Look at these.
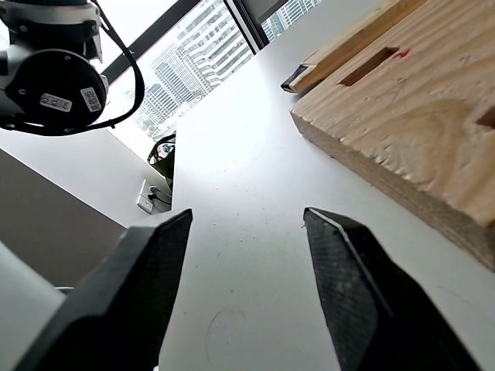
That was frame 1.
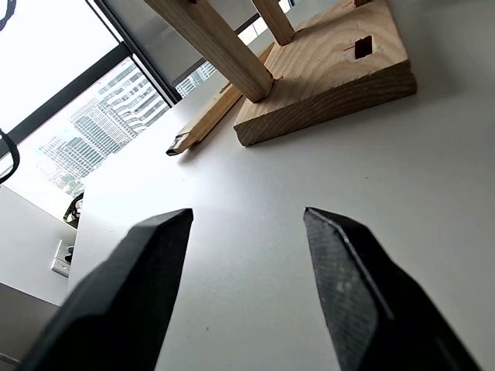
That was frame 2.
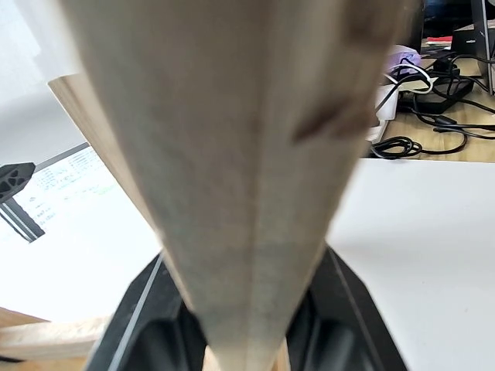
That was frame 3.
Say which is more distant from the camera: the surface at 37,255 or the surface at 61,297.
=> the surface at 37,255
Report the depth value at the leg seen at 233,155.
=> 4.1 cm
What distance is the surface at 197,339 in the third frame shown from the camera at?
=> 6.6 cm
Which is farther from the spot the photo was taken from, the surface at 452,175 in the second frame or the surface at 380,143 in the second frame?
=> the surface at 380,143 in the second frame
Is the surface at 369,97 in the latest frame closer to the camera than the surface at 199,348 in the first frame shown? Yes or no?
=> yes
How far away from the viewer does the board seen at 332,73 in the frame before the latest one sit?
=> 18.2 cm
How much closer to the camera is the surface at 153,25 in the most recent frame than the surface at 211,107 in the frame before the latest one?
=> 28.2 cm
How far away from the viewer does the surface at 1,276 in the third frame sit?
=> 38.1 cm
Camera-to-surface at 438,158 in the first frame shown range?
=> 8.4 cm
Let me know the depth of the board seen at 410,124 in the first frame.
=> 10.2 cm
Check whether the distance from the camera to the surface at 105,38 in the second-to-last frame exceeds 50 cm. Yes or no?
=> yes
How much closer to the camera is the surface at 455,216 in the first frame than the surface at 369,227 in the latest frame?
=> 22.2 cm
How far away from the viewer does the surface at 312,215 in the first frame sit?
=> 9.9 cm
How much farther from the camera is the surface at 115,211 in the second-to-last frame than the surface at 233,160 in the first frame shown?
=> 6.7 cm
